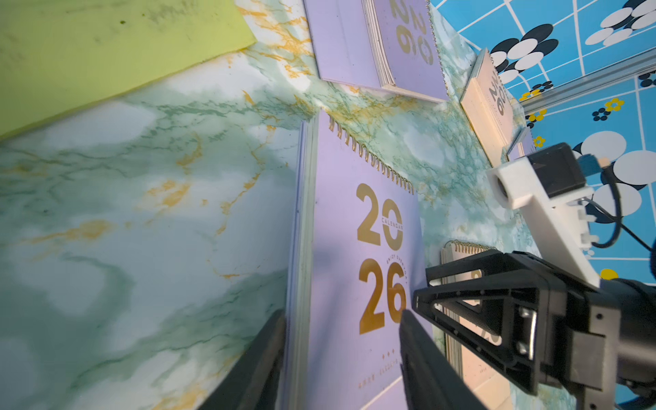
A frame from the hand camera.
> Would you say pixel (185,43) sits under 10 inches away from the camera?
Yes.
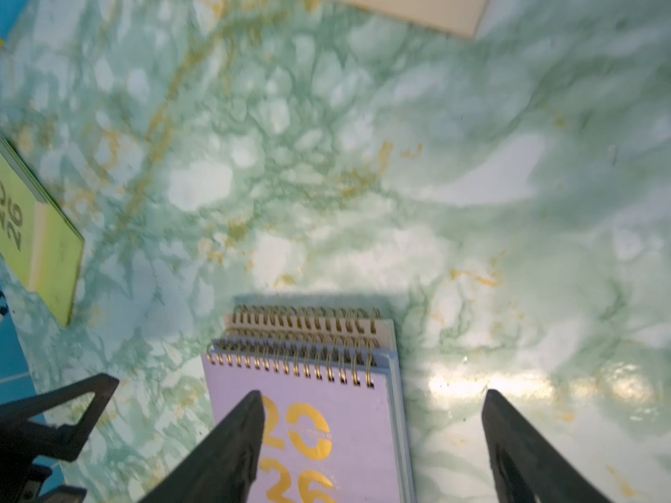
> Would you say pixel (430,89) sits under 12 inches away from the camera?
Yes.
